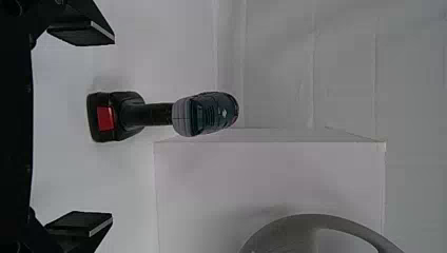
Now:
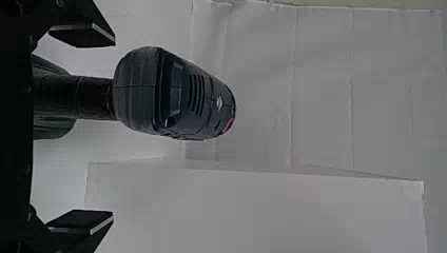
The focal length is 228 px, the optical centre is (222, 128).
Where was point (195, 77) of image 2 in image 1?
[208, 109]
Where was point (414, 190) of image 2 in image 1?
[379, 148]
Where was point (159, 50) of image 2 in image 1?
[190, 100]
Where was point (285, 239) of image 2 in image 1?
[284, 185]
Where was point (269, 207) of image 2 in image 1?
[273, 164]
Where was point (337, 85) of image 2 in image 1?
[360, 46]
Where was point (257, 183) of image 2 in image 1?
[264, 150]
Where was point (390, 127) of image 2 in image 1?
[417, 82]
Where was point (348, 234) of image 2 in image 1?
[328, 180]
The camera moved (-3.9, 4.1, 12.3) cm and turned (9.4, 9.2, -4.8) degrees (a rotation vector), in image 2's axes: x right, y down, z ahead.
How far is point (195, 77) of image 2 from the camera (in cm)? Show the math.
Match in image 1: (208, 109)
Lens distortion: small
With the camera's turn undone = (208, 109) rotated by (-9.4, -9.2, 4.8) degrees = (171, 144)
Shift in y = 144 - 77 = 67 px
Pixels from centre = 144 - 128 = 16 px
Depth = (focal length · move down - pixels from centre · move ahead) / shift = (228 · 4.1 - 16 · 12.3) / 67 = (934.8 - 196.8) / 67 = 738 / 67 = 11.0 cm
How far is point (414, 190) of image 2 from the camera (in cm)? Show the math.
Match in image 1: (379, 148)
Lens distortion: small
With the camera's turn undone = (379, 148) rotated by (-9.4, -9.2, 4.8) degrees = (330, 194)
Shift in x = 330 - 414 = -84 px
Pixels from centre = 330 - 222 = 108 px
Depth = (focal length · move right - pixels from centre · move ahead) / shift = (228 · (-3.9) - 108 · 12.3) / (-84) = (-889.2 - 1328.4) / (-84) = -2217.6 / (-84) = 26.4 cm
